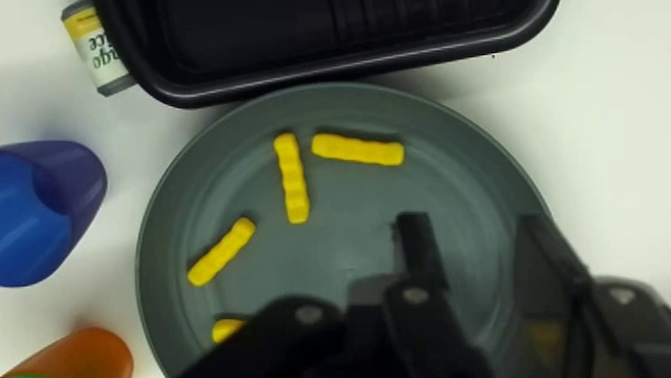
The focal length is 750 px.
The camera sees point [110, 39] at a depth of 418 mm.
Depth-wise, of point [641, 123] and point [624, 355], the nearer is point [624, 355].
The distance from the camera to point [23, 329] is 514 mm.
The scene depth at point [566, 228] is 448 mm.
Point [337, 292] lies at roughly 470 mm from the camera.
Point [98, 123] is at a depth of 465 mm.
